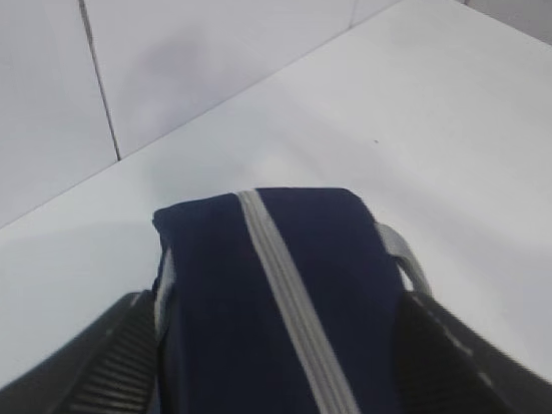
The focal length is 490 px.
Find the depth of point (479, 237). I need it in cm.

Around 49.3 centimeters.

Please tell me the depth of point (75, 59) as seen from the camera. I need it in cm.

Around 40.4 centimeters.

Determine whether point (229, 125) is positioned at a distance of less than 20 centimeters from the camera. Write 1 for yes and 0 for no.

0

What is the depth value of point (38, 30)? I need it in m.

Around 0.367 meters.

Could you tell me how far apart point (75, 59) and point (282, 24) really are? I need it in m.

Around 0.260 meters.

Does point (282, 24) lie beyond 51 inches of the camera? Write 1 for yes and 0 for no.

0

